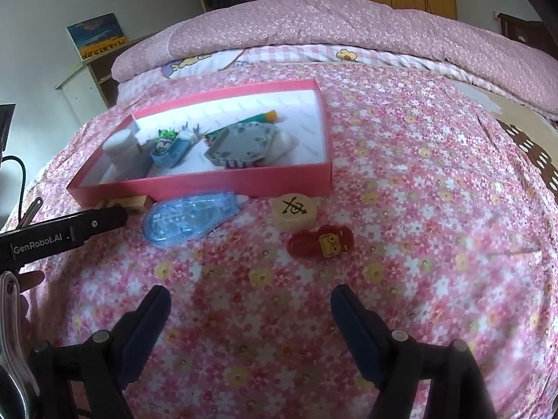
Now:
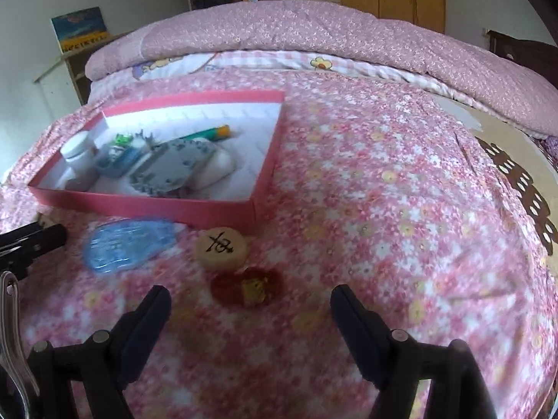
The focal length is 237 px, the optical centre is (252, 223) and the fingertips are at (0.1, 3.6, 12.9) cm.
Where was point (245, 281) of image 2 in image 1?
[323, 236]
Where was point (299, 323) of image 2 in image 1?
[369, 273]
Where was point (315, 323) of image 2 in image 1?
[381, 272]
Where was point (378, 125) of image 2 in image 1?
[409, 109]
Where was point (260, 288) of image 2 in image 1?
[336, 242]
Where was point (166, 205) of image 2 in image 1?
[241, 176]
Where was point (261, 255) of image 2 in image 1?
[328, 218]
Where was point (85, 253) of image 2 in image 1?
[146, 228]
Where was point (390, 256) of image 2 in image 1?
[435, 217]
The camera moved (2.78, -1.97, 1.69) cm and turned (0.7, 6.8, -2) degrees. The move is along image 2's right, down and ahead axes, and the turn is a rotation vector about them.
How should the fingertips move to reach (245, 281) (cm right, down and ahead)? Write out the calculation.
Same point in image 1: (323, 236)
Lens distortion: small
Corrected for the turn = (323, 236) rotated by (-0.7, -6.8, 2) degrees = (293, 240)
Shift in x = 293 - 245 = 48 px
Pixels from centre = 293 - 252 = 41 px
Depth = (focal length * move right - pixels from centre * move ahead) / shift = (237 * 2.78 - 41 * 1.69) / 48 = (658.86 - 69.29) / 48 = 589.57 / 48 = 12.3 cm
Right of the camera = (x - centre x) * depth / focal length = (245 - 252) * 12.3 / 237 = -0.4 cm
Down from the camera = (y - centre y) * depth / focal length = (281 - 223) * 12.3 / 237 = 3.0 cm
Offset = (right, down, depth) - fingertips = (-0.4, 3.0, 12.3) - (0.1, 3.6, 12.9) = (-0.5, -0.6, -0.6) cm
If I closed now, would that point be between the fingertips? yes
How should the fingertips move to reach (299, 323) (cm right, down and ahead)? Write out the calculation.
Same point in image 1: (369, 273)
Lens distortion: significant, but it mostly cancels in the depth
Corrected for the turn = (369, 273) rotated by (-0.7, -6.8, 2) degrees = (334, 277)
Shift in y = 277 - 323 = -46 px
Pixels from centre = 277 - 223 = 54 px
Depth = (focal length * move down - pixels from centre * move ahead) / shift = (237 * (-1.97) - 54 * 1.69) / (-46) = (-466.89 - 91.26) / (-46) = -558.15 / (-46) = 12.1 cm
Right of the camera: about 2.6 cm
Down from the camera: about 5.5 cm
Offset = (right, down, depth) - fingertips = (2.6, 5.5, 12.1) - (0.1, 3.6, 12.9) = (2.5, 1.9, -0.8) cm
If I closed now, would that point be between the fingertips? maybe
